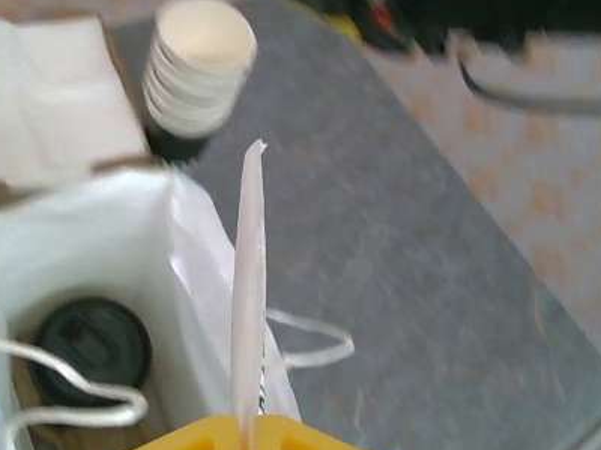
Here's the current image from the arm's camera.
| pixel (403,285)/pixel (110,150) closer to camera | pixel (110,150) |
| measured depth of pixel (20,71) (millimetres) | 605 |
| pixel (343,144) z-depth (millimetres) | 776 |
